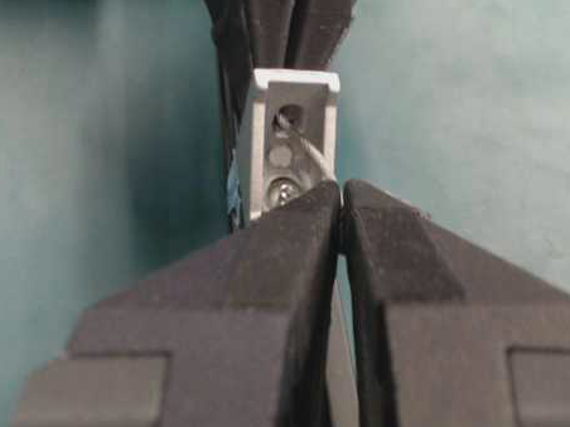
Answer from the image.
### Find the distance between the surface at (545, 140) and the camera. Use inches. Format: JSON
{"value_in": 10.6}

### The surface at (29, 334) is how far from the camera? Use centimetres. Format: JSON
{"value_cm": 11.2}

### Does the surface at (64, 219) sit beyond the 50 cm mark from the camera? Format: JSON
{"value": false}

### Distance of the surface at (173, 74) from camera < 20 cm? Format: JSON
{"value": false}

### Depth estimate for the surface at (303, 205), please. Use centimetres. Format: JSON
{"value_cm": 11.7}

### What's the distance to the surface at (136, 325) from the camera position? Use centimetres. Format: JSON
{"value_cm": 6.8}

